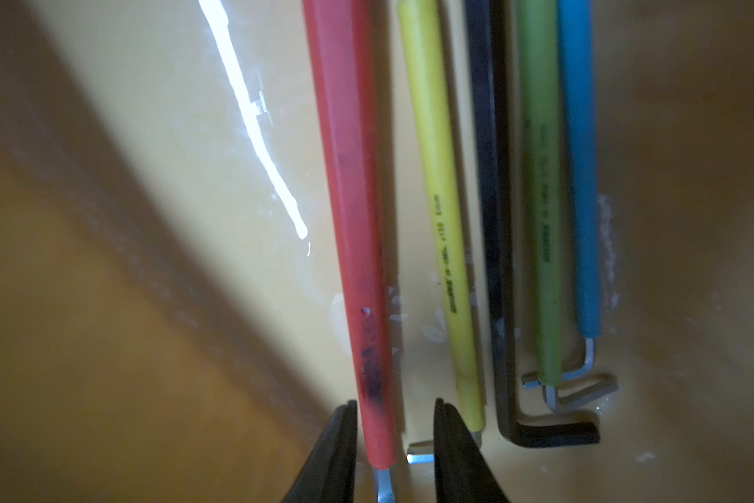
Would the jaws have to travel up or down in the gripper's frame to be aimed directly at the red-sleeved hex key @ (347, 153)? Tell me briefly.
You'd move up.

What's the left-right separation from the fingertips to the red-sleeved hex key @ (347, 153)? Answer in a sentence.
The arm's lateral step to align the jaws with the red-sleeved hex key @ (347, 153) is 1.1 cm left.

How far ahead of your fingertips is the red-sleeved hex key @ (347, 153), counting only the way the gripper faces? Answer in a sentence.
The remaining forward travel before the fingers are even with the red-sleeved hex key @ (347, 153) is 0.6 cm.

